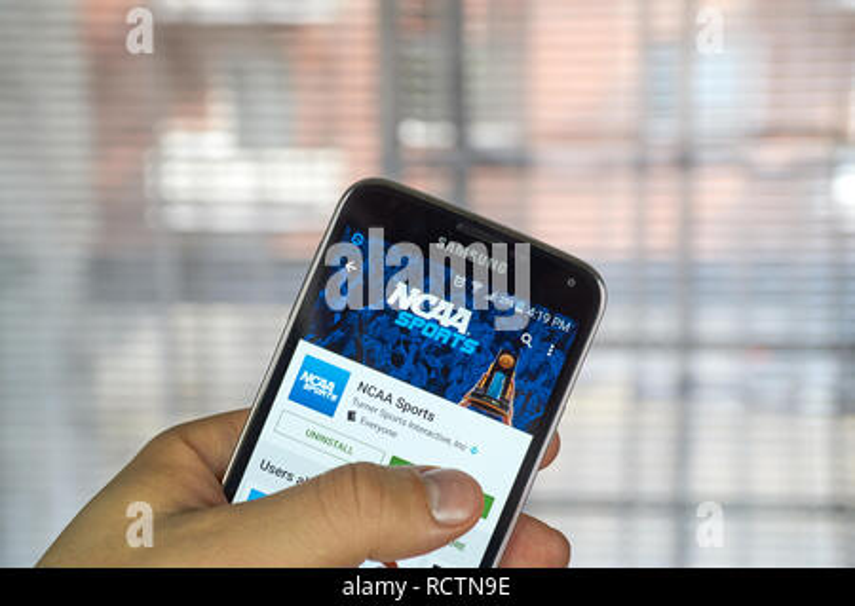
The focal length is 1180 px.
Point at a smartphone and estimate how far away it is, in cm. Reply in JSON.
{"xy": [422, 358], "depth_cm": 30.6}
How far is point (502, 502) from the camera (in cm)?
30.4
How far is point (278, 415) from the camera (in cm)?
30.7
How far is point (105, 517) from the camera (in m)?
0.292
